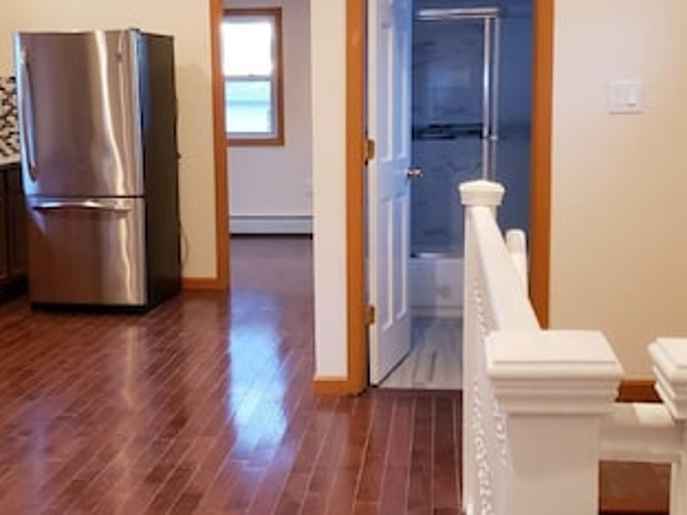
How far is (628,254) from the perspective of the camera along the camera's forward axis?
13.9 feet

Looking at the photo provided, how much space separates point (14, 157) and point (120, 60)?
1308mm

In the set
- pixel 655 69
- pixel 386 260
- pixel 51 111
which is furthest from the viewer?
pixel 51 111

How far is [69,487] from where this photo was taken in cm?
362

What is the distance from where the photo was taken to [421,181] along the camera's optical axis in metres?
7.49

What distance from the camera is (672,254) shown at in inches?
166

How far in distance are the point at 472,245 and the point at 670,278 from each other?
1611 mm

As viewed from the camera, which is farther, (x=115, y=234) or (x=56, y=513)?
(x=115, y=234)

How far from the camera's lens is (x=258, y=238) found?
9987 millimetres

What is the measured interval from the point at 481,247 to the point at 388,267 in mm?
2629

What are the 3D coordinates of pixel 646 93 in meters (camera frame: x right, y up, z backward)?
(1.11, 0.60, -4.15)

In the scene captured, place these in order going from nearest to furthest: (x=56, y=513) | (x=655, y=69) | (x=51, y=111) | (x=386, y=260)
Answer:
(x=56, y=513) → (x=655, y=69) → (x=386, y=260) → (x=51, y=111)

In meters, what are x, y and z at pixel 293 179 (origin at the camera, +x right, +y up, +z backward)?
(-0.44, 0.70, -10.07)

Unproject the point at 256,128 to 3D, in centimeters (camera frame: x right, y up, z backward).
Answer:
(-79, 116, -1016)

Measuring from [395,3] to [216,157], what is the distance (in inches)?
105

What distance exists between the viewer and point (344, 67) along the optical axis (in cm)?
449

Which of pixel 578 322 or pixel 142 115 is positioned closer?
pixel 578 322

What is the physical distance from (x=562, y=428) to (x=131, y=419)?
137 inches

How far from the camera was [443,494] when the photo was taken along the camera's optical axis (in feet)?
11.7

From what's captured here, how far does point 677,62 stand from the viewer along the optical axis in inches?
162

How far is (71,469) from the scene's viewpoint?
12.4 ft

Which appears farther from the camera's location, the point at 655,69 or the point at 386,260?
the point at 386,260

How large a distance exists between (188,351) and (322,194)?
140 centimetres
